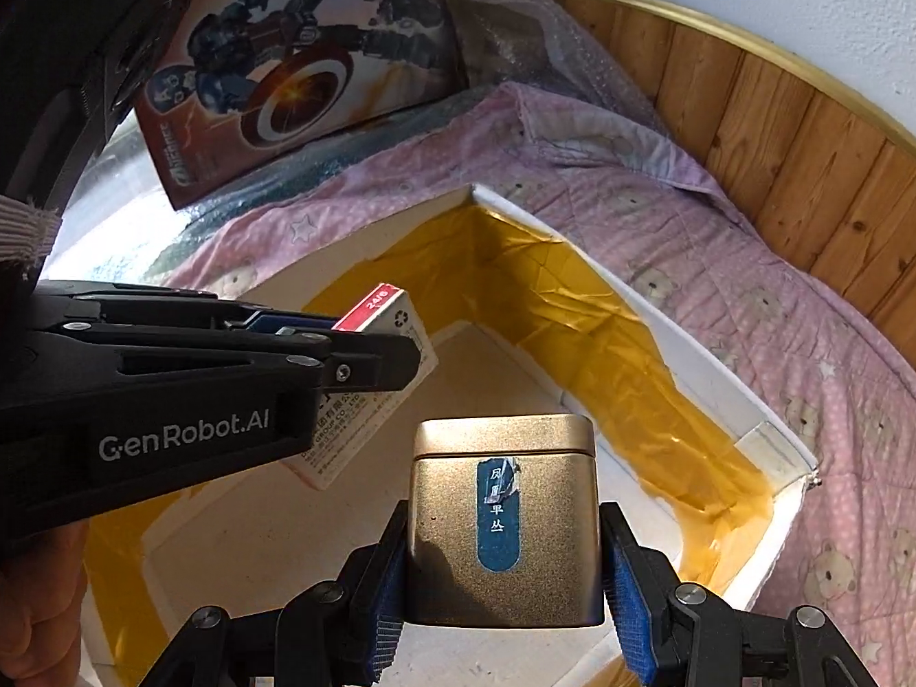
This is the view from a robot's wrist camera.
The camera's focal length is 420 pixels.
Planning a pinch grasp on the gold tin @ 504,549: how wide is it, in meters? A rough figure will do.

Close to 0.04 meters.

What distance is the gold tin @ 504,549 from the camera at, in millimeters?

About 91 millimeters from the camera.

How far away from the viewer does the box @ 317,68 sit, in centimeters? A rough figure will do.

Depth: 37 centimeters.

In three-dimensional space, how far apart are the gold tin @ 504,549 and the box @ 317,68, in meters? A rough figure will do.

The distance is about 0.58 meters.

